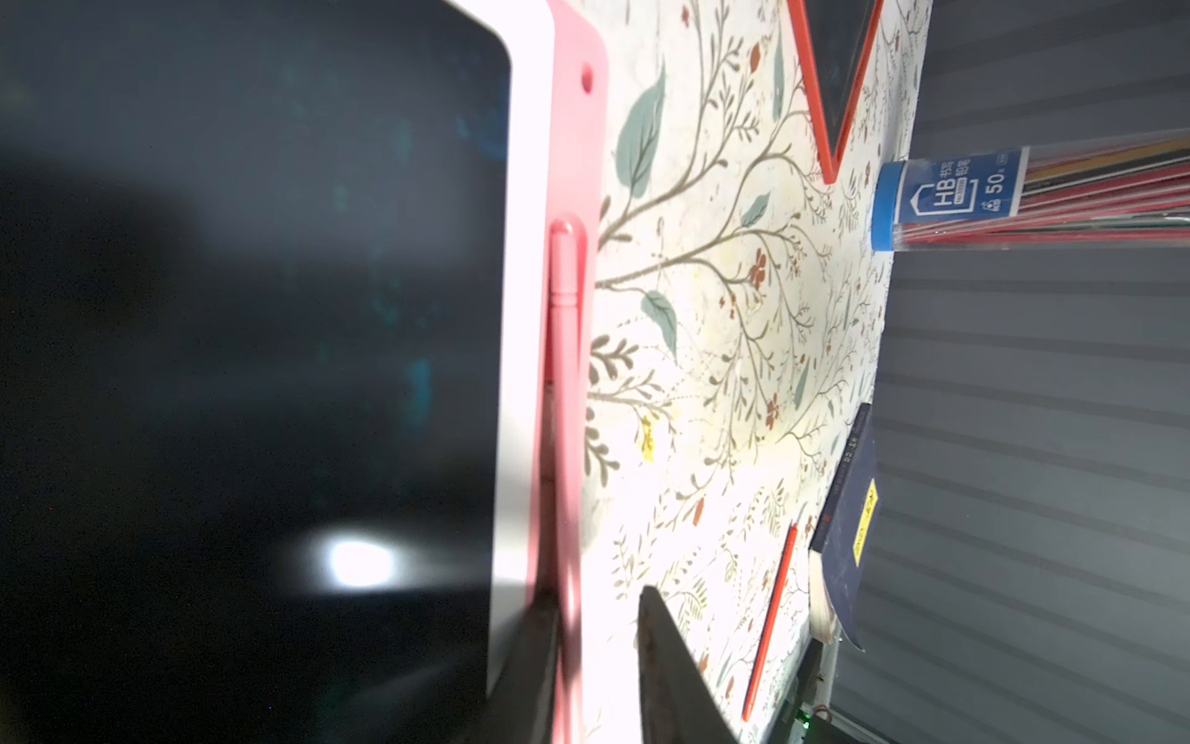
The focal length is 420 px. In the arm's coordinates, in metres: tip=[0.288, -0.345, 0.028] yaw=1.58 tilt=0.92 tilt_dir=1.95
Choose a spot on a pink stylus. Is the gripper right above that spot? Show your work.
Pink stylus: at (566, 386)
Going straight down, the gripper lands at: (588, 603)
Error right in the picture ≈ -0.004 m
Error up in the picture ≈ 0.048 m
Picture right, in the arm's axes = (cos(yaw), sin(yaw)) = (cos(1.58), sin(1.58)) = (-0.009, 1.000)
Picture up, in the arm's axes = (-sin(yaw), cos(yaw)) = (-1.000, -0.009)
Move = error right × picture right + error up × picture up = -0.004 × (-0.009, 1.000) + 0.048 × (-1.000, -0.009) = (-0.048, -0.004) m
New position = tip + move = (0.288, -0.345) + (-0.048, -0.004) = (0.240, -0.349) m
Distance to move = √((-0.048)² + (-0.004)²) = 0.048 m
Lined up (within 0.02 m)? 0.048 ≥ 0.02, so no
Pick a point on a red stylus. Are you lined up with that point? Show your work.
Red stylus: at (771, 617)
Going straight down, the gripper lands at: (588, 603)
Error right in the picture ≈ 0.184 m
Error up in the picture ≈ -0.124 m
Picture right, in the arm's axes = (cos(yaw), sin(yaw)) = (cos(1.58), sin(1.58)) = (-0.009, 1.000)
Picture up, in the arm's axes = (-sin(yaw), cos(yaw)) = (-1.000, -0.009)
Move = error right × picture right + error up × picture up = 0.184 × (-0.009, 1.000) + (-0.124) × (-1.000, -0.009) = (0.122, 0.185) m
New position = tip + move = (0.288, -0.345) + (0.122, 0.185) = (0.410, -0.160) m
Distance to move = √(0.122² + 0.185²) = 0.222 m
Lined up (within 0.02 m)? 0.222 ≥ 0.02, so no
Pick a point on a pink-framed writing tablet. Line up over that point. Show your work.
Pink-framed writing tablet: at (258, 258)
Going straight down, the gripper lands at: (588, 603)
Error right in the picture ≈ -0.052 m
Error up in the picture ≈ 0.070 m
Picture right, in the arm's axes = (cos(yaw), sin(yaw)) = (cos(1.58), sin(1.58)) = (-0.009, 1.000)
Picture up, in the arm's axes = (-sin(yaw), cos(yaw)) = (-1.000, -0.009)
Move = error right × picture right + error up × picture up = -0.052 × (-0.009, 1.000) + 0.070 × (-1.000, -0.009) = (-0.070, -0.053) m
New position = tip + move = (0.288, -0.345) + (-0.070, -0.053) = (0.218, -0.398) m
Distance to move = √((-0.070)² + (-0.053)²) = 0.088 m
Lined up before the move (within 0.02 m)? 0.088 ≥ 0.02, so no
